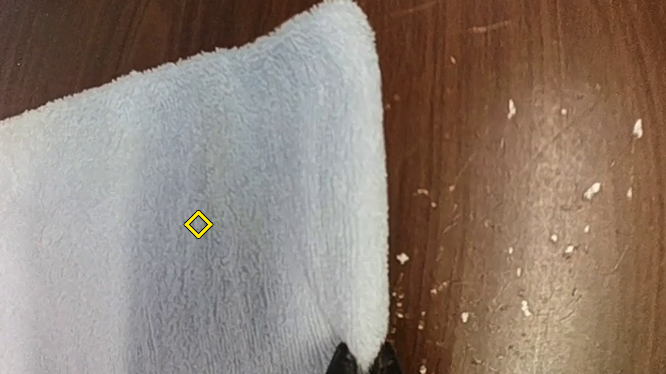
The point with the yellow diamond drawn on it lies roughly 71 millimetres from the fingertips.
